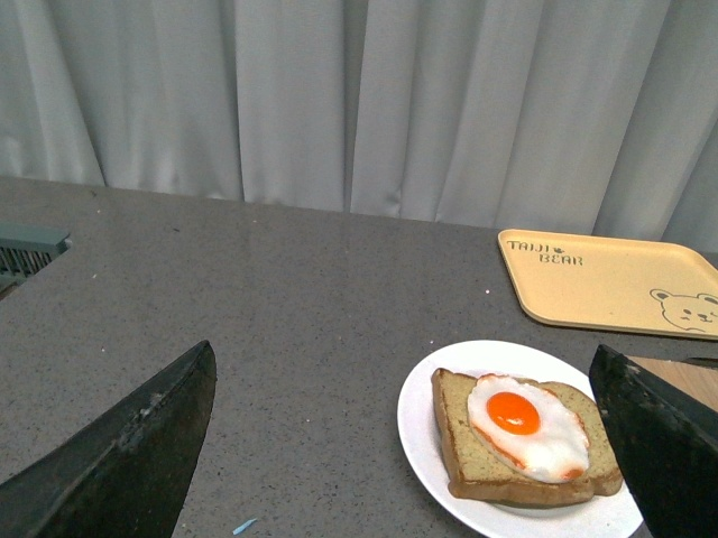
axial distance tip to the plate at (x=482, y=515)	11 cm
the plate at (x=482, y=515) left or right of hand	right
Up/down (gripper camera) from the tool axis to the plate at (x=482, y=515)	down
